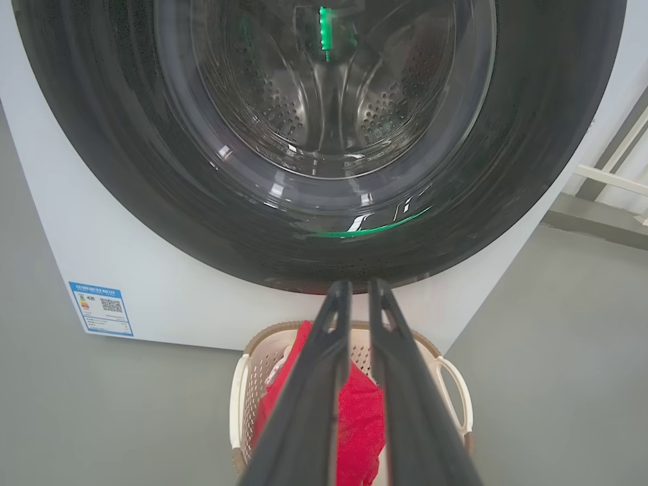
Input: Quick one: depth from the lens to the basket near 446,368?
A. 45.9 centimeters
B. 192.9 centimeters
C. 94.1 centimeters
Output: A
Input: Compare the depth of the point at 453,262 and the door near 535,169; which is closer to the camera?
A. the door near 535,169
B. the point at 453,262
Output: A
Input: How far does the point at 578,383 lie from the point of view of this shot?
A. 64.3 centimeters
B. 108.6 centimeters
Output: A
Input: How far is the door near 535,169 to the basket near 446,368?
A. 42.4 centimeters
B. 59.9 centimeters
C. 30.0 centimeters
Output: C
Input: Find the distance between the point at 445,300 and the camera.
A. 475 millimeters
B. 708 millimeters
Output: A
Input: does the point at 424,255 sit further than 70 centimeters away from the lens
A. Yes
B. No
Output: B
